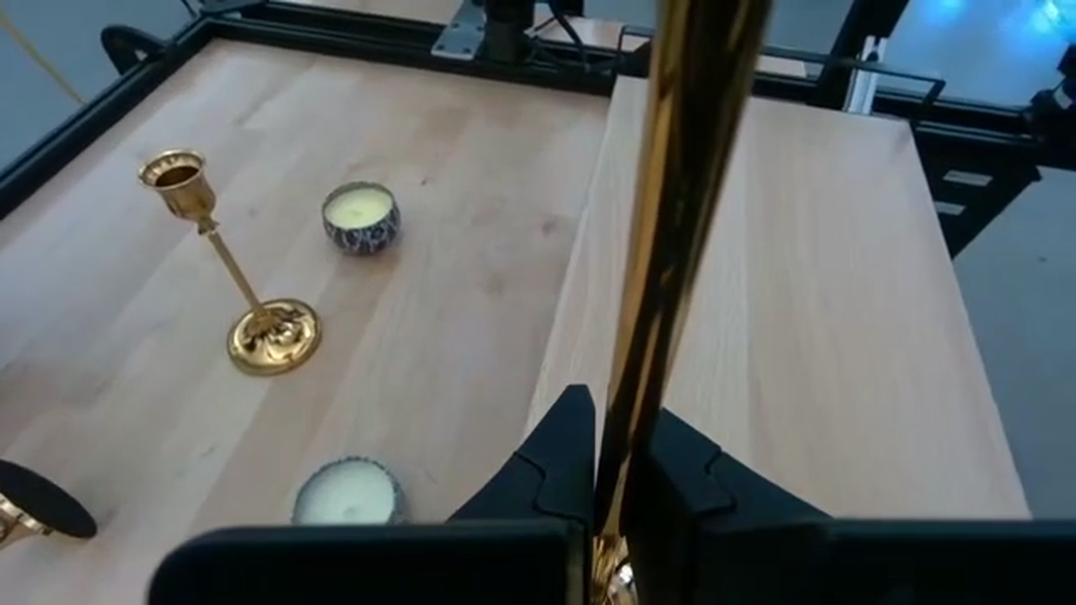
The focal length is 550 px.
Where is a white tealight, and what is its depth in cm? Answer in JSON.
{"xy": [348, 496], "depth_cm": 31.3}
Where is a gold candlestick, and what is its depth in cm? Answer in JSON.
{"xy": [274, 336], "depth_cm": 40.0}
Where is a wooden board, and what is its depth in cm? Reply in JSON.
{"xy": [185, 444], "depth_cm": 35.8}
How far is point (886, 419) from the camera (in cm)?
22.8
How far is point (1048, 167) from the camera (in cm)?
58.3
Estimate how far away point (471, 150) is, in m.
0.556
